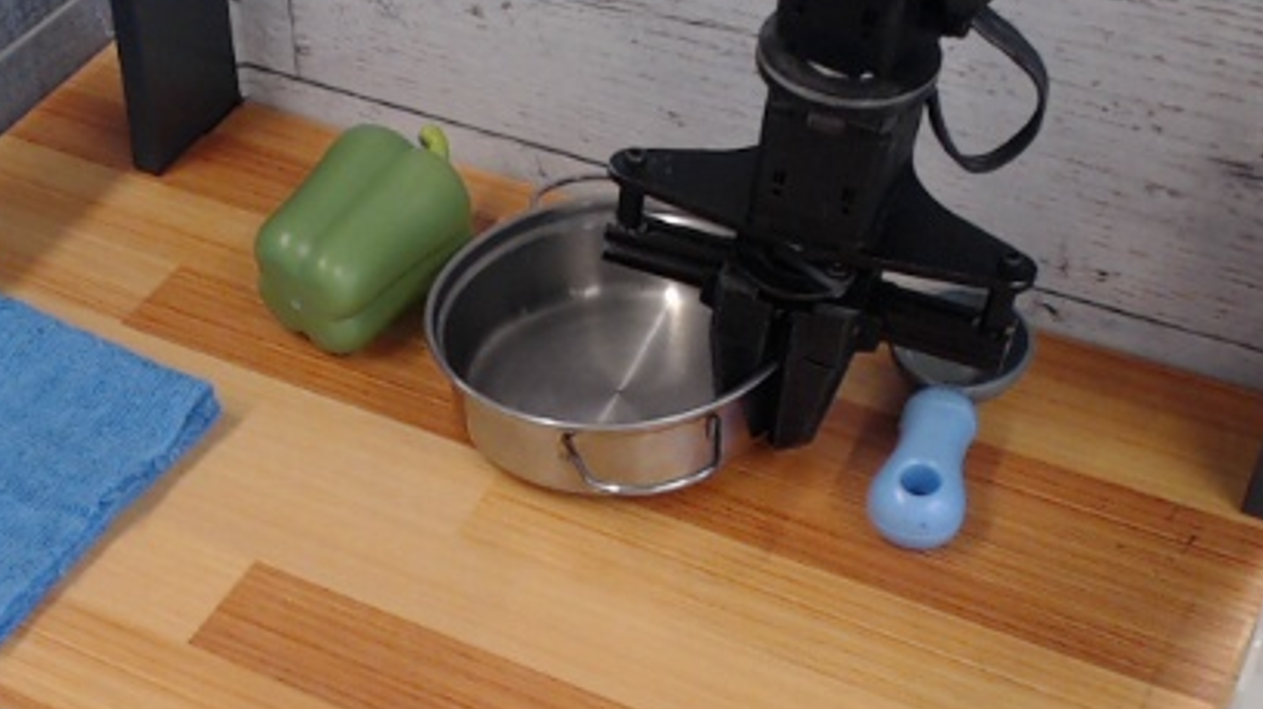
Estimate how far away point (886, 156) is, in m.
0.421
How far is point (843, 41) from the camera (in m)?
0.401
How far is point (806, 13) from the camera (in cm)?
40.3
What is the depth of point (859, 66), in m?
0.402
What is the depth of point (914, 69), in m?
0.410
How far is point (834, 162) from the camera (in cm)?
42.2
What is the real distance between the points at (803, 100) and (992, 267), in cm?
6.5
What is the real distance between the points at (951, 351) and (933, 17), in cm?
9.0
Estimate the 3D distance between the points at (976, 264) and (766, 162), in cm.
5.5
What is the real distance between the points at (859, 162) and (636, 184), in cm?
5.9
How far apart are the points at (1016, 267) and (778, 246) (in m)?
0.055
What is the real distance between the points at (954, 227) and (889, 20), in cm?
6.9
